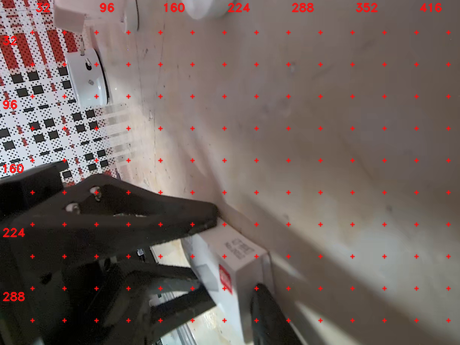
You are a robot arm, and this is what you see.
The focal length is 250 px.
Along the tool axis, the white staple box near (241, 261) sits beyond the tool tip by 0.5cm.
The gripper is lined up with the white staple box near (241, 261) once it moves 1.7cm right and 1.5cm up.
